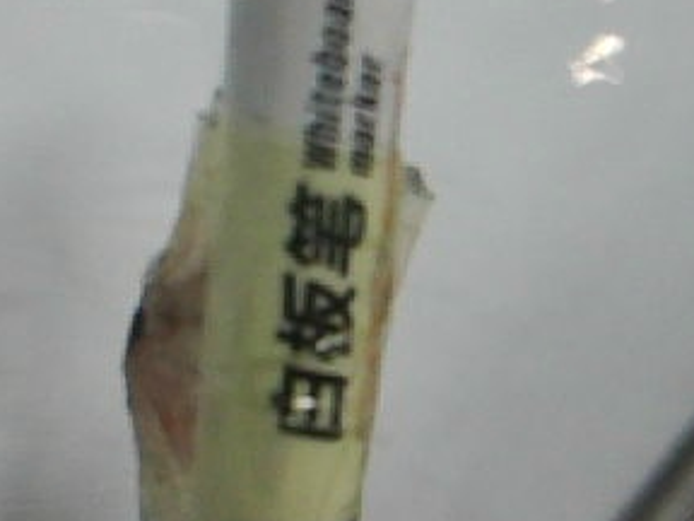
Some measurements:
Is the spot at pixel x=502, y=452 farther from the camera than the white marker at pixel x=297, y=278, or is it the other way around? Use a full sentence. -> Of the spot at pixel x=502, y=452 and the white marker at pixel x=297, y=278, the more distant from the viewpoint is the spot at pixel x=502, y=452.
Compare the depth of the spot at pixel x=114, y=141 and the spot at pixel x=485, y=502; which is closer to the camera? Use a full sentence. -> Comparing the spot at pixel x=114, y=141 and the spot at pixel x=485, y=502, the smaller distance from the camera belongs to the spot at pixel x=114, y=141.
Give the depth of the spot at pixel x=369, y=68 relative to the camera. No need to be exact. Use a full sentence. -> The spot at pixel x=369, y=68 lies at roughly 0.09 m from the camera.
